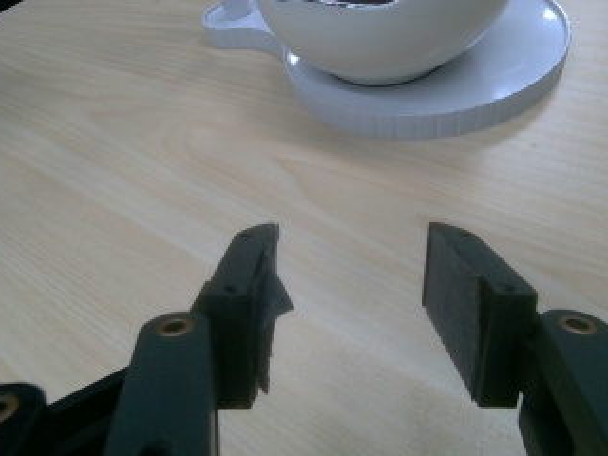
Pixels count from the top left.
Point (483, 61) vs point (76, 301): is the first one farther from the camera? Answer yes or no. Yes.
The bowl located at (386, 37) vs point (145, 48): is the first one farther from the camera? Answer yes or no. No.
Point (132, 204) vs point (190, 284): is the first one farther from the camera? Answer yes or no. Yes.
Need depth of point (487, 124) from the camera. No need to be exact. 205 mm.
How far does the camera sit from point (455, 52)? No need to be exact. 193 mm.
